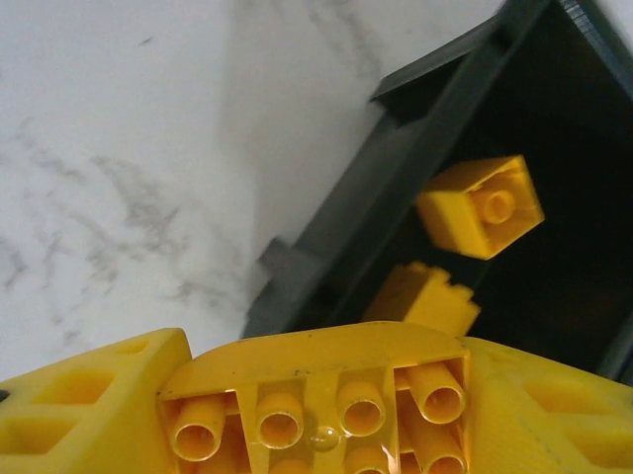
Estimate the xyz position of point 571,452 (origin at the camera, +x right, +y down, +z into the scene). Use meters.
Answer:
(0.035, 0.030, 0.052)

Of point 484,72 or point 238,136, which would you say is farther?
point 238,136

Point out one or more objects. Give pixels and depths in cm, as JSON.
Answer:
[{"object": "yellow brick", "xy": [326, 380], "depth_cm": 7.5}]

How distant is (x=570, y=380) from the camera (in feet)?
0.227

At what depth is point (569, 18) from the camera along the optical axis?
0.123 metres

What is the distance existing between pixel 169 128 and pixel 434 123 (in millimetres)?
108

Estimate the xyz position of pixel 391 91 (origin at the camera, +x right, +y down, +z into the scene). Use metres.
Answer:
(0.033, -0.062, 0.165)

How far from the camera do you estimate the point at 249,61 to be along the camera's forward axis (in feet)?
0.545

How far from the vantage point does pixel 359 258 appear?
104 mm

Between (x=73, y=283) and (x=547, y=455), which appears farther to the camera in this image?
(x=73, y=283)

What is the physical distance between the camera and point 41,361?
0.154 meters

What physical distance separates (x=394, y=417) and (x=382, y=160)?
9.4cm

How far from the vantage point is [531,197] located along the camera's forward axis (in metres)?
0.164

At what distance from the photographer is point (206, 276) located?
0.559ft

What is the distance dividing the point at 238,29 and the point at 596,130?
6.03 inches

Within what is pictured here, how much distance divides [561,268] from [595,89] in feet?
0.254

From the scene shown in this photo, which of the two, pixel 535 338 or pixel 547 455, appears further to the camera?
pixel 535 338

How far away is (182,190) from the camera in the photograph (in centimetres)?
16.4
